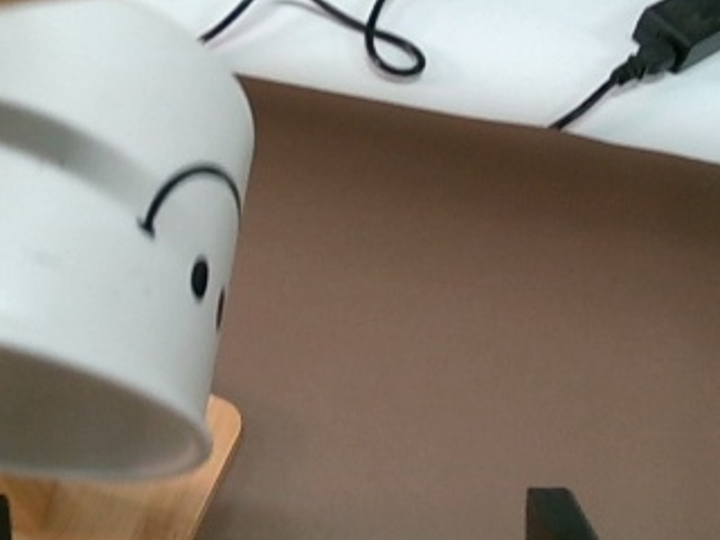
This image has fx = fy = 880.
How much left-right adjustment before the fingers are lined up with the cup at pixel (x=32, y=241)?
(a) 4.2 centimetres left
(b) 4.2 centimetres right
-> a
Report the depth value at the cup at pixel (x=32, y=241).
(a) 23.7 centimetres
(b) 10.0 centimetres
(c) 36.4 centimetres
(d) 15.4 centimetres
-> d
